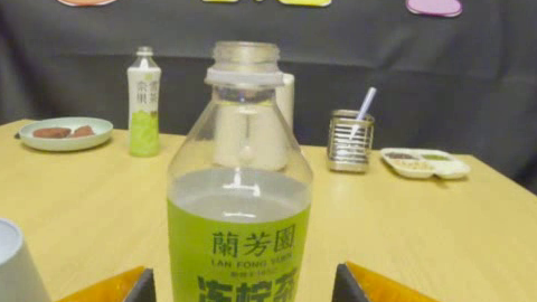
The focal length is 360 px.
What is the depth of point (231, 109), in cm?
13.5
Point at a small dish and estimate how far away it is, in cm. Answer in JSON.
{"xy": [73, 143], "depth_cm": 59.0}
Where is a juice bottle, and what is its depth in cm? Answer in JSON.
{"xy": [242, 177], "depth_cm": 12.8}
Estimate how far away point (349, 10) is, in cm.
83.1
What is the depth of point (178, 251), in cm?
13.4
